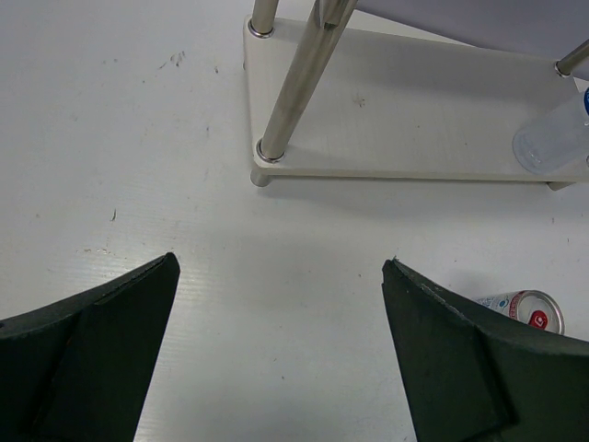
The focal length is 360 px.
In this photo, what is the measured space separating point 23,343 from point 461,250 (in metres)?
0.488

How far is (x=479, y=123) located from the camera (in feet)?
1.507

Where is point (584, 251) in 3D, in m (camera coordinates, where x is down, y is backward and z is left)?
(0.042, -0.529, -0.433)

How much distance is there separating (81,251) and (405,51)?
0.448 meters

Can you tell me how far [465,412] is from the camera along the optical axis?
7.9cm

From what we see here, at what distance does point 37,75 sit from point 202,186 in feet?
0.716

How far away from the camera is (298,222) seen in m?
0.422

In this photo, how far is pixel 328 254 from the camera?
420 millimetres

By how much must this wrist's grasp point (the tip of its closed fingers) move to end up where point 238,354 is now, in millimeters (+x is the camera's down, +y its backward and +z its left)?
(114, -213, 49)

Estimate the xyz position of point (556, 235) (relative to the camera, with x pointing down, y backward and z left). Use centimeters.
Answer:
(1.8, -52.4, -38.7)

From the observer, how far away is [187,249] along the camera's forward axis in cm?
38.0

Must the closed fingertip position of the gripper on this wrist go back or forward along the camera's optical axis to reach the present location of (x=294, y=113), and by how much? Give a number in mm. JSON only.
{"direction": "forward", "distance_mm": 145}

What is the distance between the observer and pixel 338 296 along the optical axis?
40.9cm

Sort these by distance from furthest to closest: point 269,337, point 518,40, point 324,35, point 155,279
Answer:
point 518,40, point 269,337, point 324,35, point 155,279

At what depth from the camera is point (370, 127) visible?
410mm

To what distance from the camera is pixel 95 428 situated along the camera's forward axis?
90 millimetres

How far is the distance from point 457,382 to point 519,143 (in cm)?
47.0

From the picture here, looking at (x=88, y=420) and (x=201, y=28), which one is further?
(x=201, y=28)

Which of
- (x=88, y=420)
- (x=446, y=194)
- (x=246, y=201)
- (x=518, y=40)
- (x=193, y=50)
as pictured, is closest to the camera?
(x=88, y=420)

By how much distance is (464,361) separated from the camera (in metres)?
0.079

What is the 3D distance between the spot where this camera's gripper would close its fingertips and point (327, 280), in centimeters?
26.9

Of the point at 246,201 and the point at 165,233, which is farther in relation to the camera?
the point at 246,201

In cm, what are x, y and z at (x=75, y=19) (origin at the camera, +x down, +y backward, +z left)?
(-24.2, -42.4, 25.9)

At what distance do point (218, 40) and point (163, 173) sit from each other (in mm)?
203

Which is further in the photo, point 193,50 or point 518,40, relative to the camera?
point 518,40

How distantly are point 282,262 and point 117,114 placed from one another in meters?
0.250

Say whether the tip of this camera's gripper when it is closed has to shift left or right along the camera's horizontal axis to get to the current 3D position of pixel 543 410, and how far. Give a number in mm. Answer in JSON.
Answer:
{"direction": "right", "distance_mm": 46}
